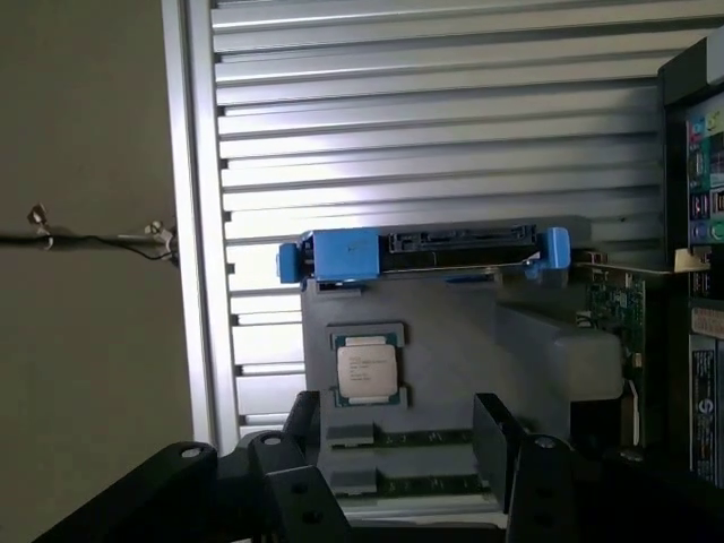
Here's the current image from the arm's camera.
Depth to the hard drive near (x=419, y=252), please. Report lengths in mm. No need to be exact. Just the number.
178

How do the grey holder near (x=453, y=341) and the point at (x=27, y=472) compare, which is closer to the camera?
grey holder near (x=453, y=341)

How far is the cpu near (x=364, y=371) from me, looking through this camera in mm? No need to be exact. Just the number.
313

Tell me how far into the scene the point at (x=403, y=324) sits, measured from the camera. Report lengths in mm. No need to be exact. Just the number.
316

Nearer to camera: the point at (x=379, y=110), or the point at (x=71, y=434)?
point at (x=379, y=110)

